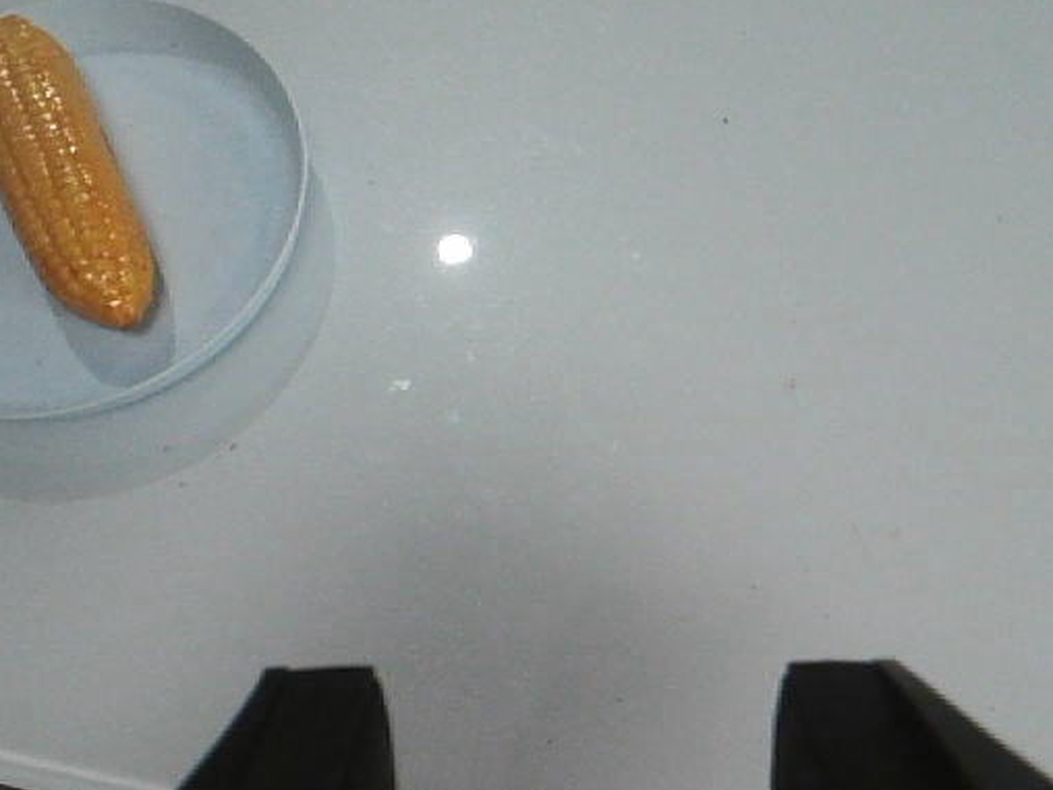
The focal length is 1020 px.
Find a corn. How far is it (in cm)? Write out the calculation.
Pixel: (21, 100)
Edge pixels: (2, 199), (110, 147)
Apparent span = sqrt((110 - 2)^2 + (199 - 147)^2) = 120 px
True span: about 4.2 cm
Distance = focal length * true span / apparent span = 1020 * 4.2 / 120 = 35.7 cm
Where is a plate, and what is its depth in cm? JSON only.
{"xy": [202, 125], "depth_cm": 41.4}
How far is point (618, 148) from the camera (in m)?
0.403
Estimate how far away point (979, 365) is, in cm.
36.6
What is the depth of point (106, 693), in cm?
33.5
